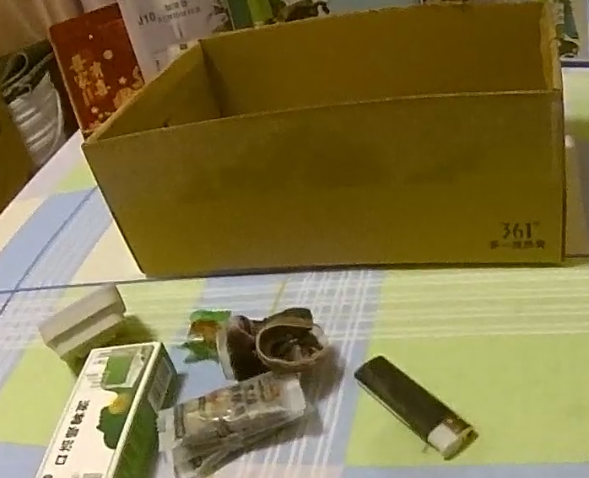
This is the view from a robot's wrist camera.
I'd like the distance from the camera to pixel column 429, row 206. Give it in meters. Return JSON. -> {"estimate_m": 0.411}
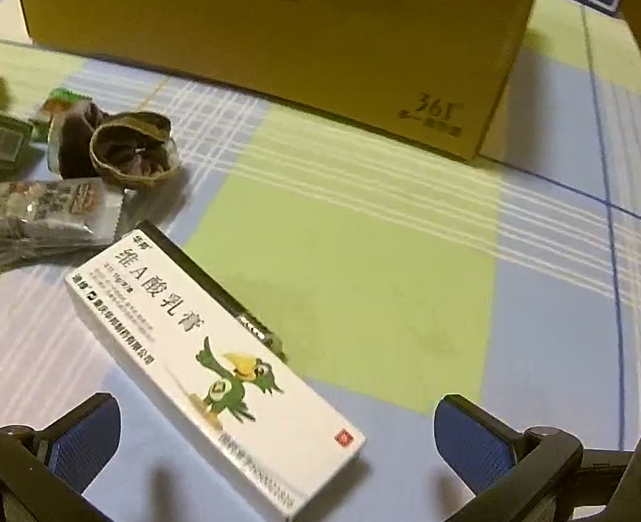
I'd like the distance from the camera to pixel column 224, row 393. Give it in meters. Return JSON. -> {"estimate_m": 0.177}
